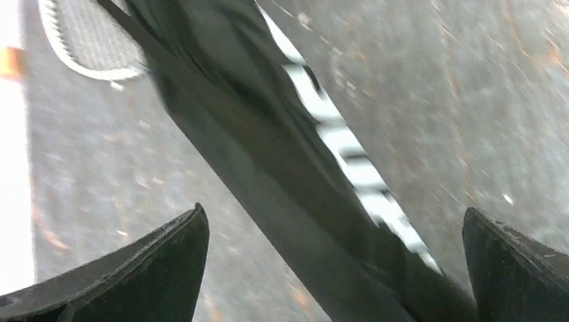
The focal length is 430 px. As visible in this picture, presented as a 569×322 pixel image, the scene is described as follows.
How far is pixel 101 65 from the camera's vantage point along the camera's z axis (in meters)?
0.49

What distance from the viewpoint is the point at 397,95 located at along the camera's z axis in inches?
13.32

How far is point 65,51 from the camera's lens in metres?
0.51

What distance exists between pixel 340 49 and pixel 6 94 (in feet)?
1.42

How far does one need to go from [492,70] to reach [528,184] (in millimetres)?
87

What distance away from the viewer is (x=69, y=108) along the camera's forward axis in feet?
1.71

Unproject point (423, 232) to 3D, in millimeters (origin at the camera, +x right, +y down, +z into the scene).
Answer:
(112, 57, 335)

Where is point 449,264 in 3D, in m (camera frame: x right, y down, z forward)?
(0.130, 0.082, 0.327)

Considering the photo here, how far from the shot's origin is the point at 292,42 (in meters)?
0.38

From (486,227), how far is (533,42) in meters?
0.23

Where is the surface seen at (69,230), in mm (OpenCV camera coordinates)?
(-246, 81, 536)

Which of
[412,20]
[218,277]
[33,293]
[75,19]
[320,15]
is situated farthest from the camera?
[75,19]

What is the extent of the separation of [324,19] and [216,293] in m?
0.28

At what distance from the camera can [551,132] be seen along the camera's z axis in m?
0.29

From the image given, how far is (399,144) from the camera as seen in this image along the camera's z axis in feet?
1.12

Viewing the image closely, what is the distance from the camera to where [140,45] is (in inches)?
17.89

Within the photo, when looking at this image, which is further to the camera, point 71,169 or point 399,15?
point 71,169

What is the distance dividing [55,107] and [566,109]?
1.707 ft

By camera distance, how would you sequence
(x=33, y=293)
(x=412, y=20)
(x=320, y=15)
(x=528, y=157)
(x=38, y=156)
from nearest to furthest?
1. (x=33, y=293)
2. (x=528, y=157)
3. (x=412, y=20)
4. (x=320, y=15)
5. (x=38, y=156)

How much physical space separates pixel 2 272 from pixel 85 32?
0.31 meters

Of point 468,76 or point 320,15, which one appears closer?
point 468,76

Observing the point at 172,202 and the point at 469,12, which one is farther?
the point at 172,202

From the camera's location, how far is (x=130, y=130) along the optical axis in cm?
47.9
